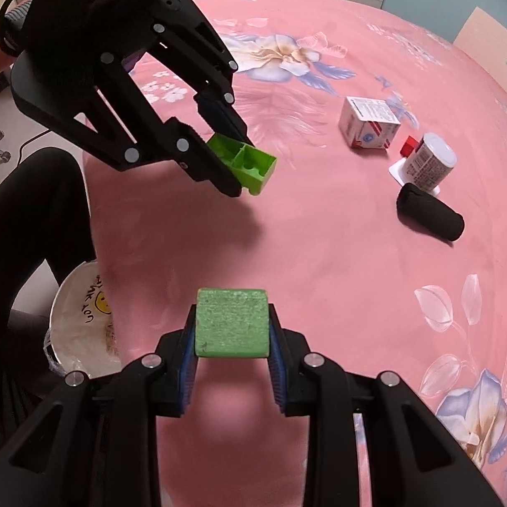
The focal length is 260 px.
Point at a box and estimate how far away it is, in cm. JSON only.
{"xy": [369, 124], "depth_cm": 20.8}
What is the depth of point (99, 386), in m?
0.068
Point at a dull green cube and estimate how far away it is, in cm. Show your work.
Pixel: (230, 319)
Edges: (195, 323), (268, 323)
Size in the image = 268 - 195 = 73 px
Actual size ≈ 2.9 cm
Depth = focal length × actual size / size in the image = 260 × 2.9 / 73 = 10.3 cm
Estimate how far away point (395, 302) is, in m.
0.175
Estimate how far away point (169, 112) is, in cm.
24.0
